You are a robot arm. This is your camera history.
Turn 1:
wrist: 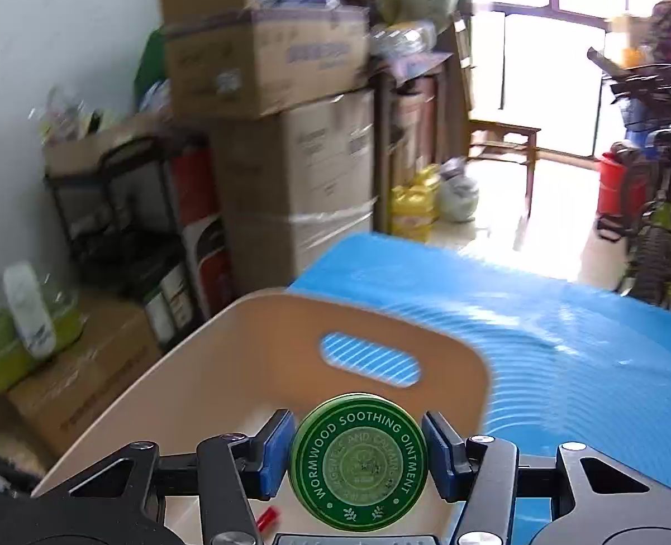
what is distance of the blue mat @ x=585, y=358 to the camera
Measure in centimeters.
38.8 centimeters.

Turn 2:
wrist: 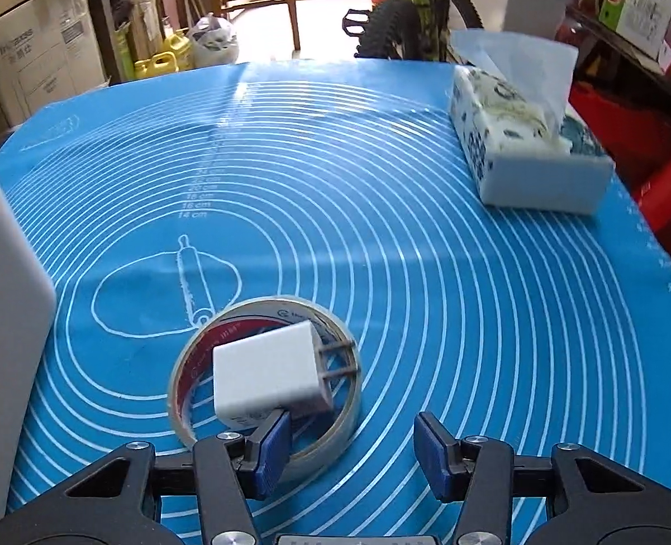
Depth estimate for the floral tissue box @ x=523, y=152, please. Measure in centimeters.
22.6 centimeters.

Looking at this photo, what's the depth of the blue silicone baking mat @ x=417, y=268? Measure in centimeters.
22.8 centimeters.

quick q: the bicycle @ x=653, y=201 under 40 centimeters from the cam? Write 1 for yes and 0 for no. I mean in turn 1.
0

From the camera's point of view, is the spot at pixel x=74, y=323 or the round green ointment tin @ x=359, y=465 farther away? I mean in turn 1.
The spot at pixel x=74, y=323.

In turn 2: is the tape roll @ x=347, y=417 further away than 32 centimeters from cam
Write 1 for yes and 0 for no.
0

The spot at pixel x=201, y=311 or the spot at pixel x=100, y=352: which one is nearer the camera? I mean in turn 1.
The spot at pixel x=100, y=352.

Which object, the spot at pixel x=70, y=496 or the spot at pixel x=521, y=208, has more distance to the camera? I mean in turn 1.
The spot at pixel x=521, y=208.

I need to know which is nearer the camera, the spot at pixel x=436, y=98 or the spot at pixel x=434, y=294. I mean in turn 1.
The spot at pixel x=434, y=294.

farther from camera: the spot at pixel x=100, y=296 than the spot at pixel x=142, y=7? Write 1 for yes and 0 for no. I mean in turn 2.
0

